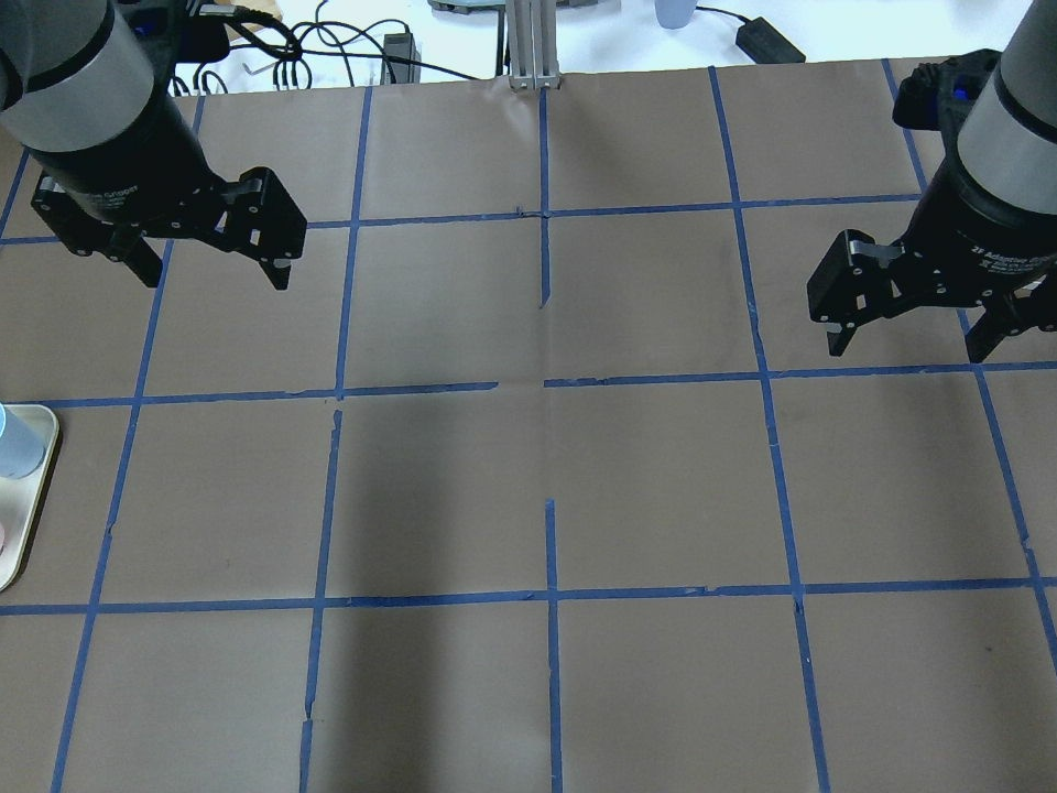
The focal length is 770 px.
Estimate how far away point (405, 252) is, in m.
0.974
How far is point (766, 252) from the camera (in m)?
0.940
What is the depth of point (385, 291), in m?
0.946
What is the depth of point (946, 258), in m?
0.403
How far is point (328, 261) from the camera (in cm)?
97.1
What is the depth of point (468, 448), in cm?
85.9
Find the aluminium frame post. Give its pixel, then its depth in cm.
(533, 24), 97.3 cm
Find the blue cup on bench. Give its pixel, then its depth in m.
(673, 14), 1.190 m
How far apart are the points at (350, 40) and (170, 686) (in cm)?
97.6
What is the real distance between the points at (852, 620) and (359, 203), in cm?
75.9
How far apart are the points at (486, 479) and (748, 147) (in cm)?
56.0
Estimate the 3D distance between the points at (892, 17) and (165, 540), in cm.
127.0
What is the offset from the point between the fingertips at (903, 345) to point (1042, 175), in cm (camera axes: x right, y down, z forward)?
-2.9, -6.2, -18.7
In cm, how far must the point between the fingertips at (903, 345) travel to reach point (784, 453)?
32.3
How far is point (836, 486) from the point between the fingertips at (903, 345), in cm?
32.9
